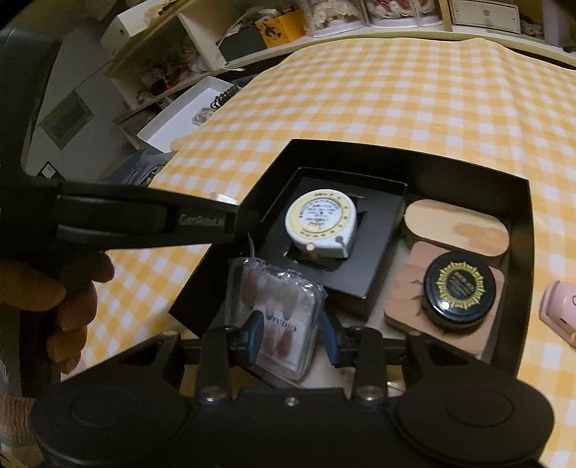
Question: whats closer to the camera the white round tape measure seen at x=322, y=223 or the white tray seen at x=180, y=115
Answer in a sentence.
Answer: Of the white round tape measure seen at x=322, y=223 and the white tray seen at x=180, y=115, the shallower in depth is the white round tape measure.

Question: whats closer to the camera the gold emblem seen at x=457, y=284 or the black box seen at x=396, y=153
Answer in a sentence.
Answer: Of the gold emblem seen at x=457, y=284 and the black box seen at x=396, y=153, the shallower in depth is the gold emblem.

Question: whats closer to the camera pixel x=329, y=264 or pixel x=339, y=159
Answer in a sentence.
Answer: Of pixel x=329, y=264 and pixel x=339, y=159, the shallower in depth is pixel x=329, y=264.

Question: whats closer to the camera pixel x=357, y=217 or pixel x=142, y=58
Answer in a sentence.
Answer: Of pixel x=357, y=217 and pixel x=142, y=58, the shallower in depth is pixel x=357, y=217.

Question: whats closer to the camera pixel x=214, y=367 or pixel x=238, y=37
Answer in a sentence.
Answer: Of pixel x=214, y=367 and pixel x=238, y=37, the shallower in depth is pixel x=214, y=367.

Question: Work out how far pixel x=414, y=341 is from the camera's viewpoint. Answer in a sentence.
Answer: In camera coordinates, pixel x=414, y=341 has a depth of 3.2 inches.

